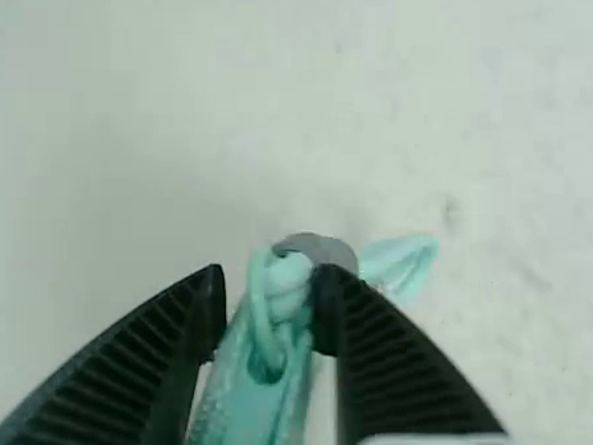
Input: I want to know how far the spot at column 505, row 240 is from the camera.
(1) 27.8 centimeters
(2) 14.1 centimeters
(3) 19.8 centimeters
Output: 1
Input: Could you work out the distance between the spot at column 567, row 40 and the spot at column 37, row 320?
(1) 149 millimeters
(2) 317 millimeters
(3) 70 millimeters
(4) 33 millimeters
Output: 2
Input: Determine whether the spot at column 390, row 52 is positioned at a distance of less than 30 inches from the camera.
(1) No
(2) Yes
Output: 2
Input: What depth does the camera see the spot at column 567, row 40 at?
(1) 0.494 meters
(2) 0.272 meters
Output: 2
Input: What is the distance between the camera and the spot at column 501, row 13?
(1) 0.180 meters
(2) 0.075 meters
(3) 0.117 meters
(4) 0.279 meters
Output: 4
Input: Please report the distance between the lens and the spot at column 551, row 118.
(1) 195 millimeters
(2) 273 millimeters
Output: 2
